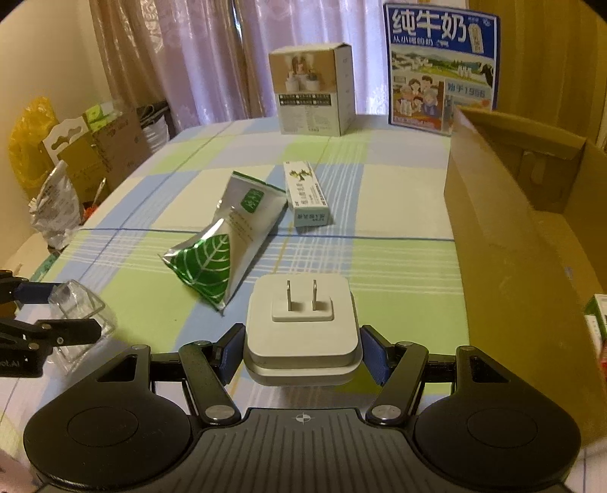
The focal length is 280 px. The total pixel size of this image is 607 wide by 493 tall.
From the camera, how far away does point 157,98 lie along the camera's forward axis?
137.9 centimetres

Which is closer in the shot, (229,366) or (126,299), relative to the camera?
(229,366)

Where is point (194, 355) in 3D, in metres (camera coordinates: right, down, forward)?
(-0.035, 0.031, 0.086)

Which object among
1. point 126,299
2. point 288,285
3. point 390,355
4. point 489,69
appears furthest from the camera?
point 489,69

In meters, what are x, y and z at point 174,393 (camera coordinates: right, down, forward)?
(-0.095, 0.097, 0.183)

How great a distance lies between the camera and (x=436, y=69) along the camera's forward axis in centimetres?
40.1

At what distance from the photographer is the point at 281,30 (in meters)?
1.06

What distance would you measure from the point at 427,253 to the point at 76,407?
299mm

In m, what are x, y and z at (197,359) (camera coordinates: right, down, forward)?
(-0.034, 0.031, 0.084)

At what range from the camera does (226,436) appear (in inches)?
1.95

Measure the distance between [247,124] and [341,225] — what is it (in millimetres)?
468

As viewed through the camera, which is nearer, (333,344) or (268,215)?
(333,344)

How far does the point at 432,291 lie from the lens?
0.24 m

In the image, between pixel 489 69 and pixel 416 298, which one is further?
pixel 489 69

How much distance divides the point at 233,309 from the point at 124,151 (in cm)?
122.8

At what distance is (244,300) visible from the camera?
264 mm

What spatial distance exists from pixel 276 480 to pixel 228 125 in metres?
0.76

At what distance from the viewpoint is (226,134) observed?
605mm

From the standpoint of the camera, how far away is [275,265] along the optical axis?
0.29 m

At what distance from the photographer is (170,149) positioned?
23.72 inches

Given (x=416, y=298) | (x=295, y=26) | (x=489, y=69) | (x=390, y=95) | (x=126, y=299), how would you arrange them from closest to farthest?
(x=416, y=298)
(x=126, y=299)
(x=489, y=69)
(x=390, y=95)
(x=295, y=26)

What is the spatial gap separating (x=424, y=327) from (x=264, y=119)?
0.63 metres

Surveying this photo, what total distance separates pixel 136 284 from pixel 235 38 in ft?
4.59
